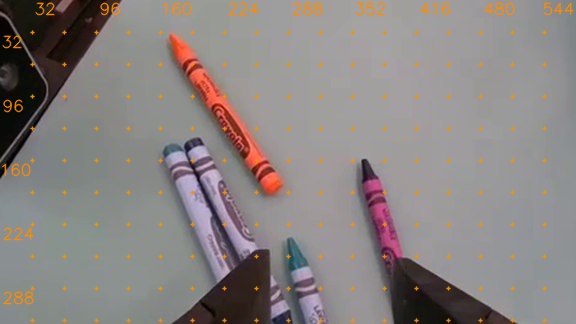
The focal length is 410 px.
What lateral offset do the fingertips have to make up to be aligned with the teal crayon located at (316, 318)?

left: 0.002 m

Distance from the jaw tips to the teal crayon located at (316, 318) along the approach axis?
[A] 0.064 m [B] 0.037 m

B

